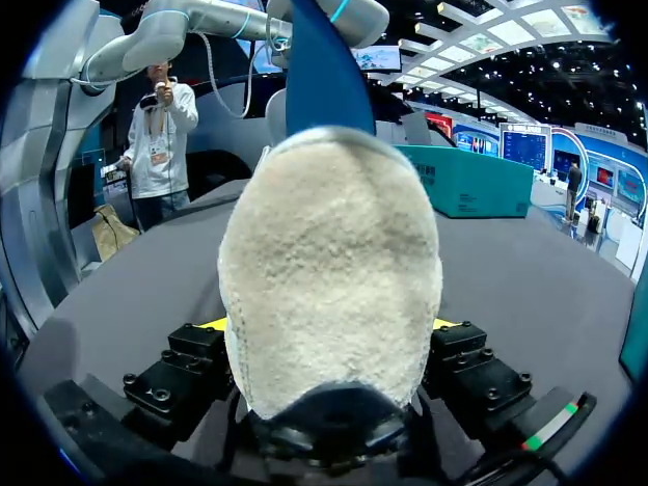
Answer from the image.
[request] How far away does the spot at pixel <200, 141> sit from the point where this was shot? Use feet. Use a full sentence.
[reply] The distance between the lens and the spot at pixel <200, 141> is 7.3 feet.
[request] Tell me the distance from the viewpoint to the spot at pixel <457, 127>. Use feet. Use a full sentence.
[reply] From the viewpoint of this photo, the spot at pixel <457, 127> is 15.9 feet away.
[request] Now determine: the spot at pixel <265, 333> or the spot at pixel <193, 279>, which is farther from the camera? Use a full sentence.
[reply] For the spot at pixel <265, 333> versus the spot at pixel <193, 279>, the deeper object is the spot at pixel <193, 279>.
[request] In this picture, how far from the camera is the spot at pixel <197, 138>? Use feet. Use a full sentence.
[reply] The distance between the camera and the spot at pixel <197, 138> comes out to 7.2 feet.
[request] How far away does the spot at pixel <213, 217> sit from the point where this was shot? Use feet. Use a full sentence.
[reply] The camera depth at the spot at pixel <213, 217> is 1.3 feet.
